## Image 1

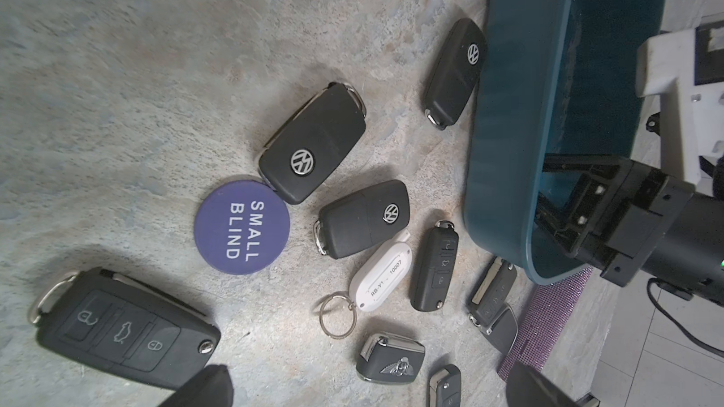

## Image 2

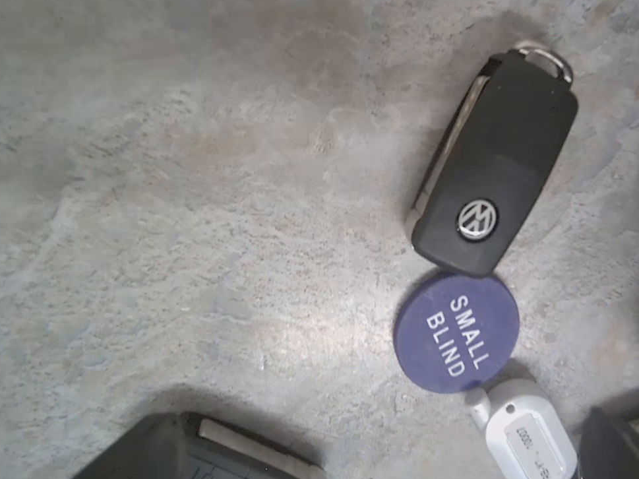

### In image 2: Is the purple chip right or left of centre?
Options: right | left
right

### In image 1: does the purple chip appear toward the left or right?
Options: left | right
left

